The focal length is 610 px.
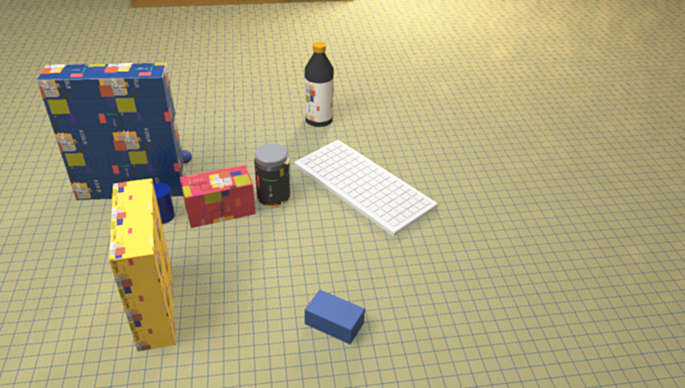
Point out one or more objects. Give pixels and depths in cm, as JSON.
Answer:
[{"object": "box", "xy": [218, 196], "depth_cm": 115.5}, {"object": "keyboard", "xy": [367, 187], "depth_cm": 126.6}, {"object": "jar", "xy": [272, 175], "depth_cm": 117.5}]

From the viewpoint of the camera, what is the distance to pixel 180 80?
63.86 inches

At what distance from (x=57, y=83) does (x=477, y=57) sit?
45.46 inches

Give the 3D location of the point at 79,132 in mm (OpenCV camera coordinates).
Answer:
(-491, -114, 1135)

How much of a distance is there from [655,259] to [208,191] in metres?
0.853

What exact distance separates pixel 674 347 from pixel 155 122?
98.2 centimetres

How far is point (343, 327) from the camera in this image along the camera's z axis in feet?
3.152

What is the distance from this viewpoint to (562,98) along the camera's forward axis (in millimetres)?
1603

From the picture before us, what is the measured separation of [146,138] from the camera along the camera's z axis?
115.6 centimetres

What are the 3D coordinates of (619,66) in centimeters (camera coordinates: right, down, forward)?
(79.9, -36.6, 175.0)

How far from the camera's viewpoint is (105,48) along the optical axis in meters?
1.751

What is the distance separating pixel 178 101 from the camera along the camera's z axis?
1540 mm

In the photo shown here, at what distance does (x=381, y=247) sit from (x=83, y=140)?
1.962 ft

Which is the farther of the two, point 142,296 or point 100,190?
point 100,190

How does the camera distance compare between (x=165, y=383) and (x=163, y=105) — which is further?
(x=163, y=105)

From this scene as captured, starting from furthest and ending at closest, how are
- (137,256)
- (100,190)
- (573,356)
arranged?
1. (100,190)
2. (573,356)
3. (137,256)

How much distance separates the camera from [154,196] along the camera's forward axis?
97.1cm

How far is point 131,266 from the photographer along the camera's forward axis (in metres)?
0.844
